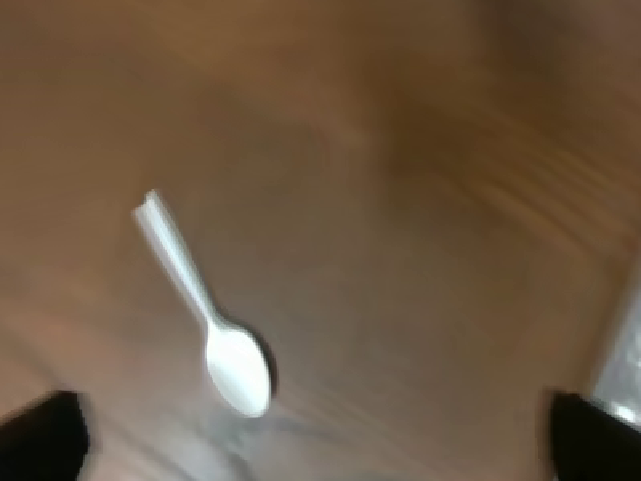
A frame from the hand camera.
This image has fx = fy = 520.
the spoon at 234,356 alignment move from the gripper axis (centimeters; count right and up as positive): [-5, -16]
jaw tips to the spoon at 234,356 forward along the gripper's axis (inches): 8
